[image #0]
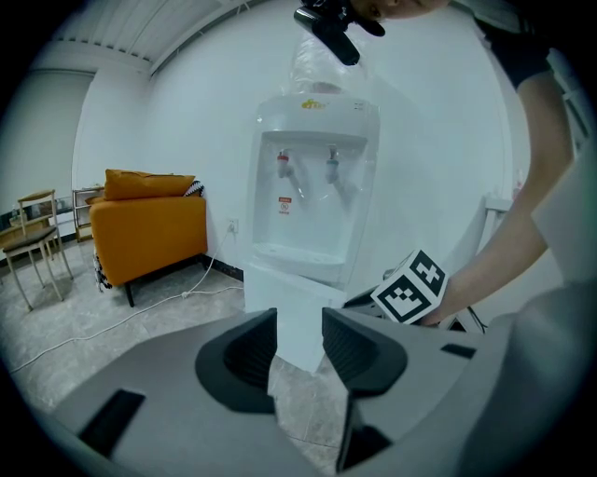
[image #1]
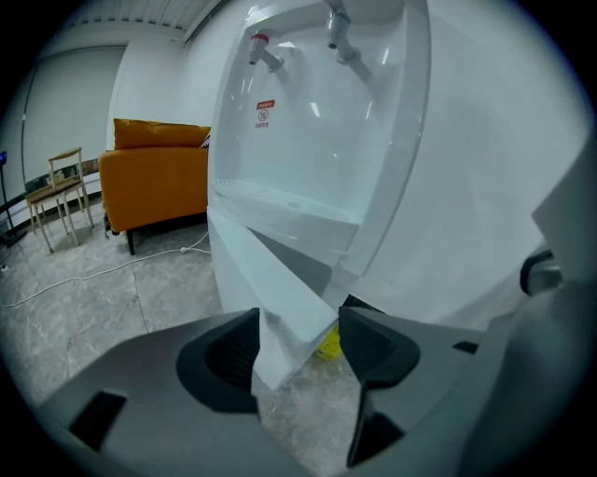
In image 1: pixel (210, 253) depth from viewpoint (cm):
70.8
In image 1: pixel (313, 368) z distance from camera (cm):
34.2
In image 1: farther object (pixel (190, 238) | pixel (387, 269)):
pixel (190, 238)
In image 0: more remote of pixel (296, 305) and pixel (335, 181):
pixel (296, 305)
